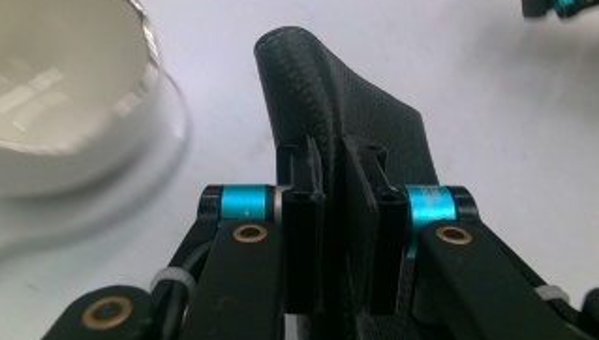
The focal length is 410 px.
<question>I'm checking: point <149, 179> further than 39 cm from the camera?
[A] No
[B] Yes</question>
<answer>A</answer>
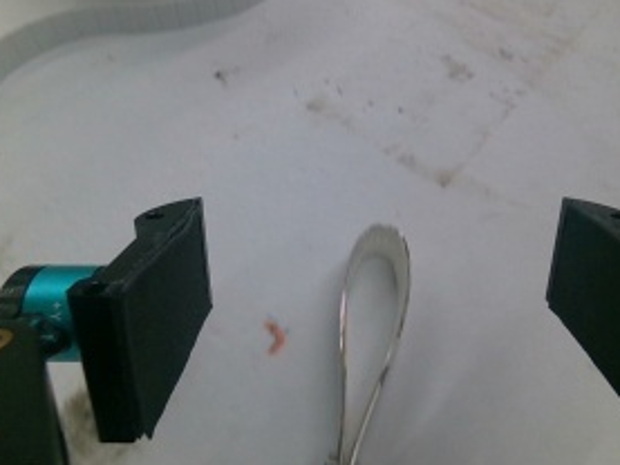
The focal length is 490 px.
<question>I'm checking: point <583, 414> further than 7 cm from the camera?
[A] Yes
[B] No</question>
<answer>A</answer>
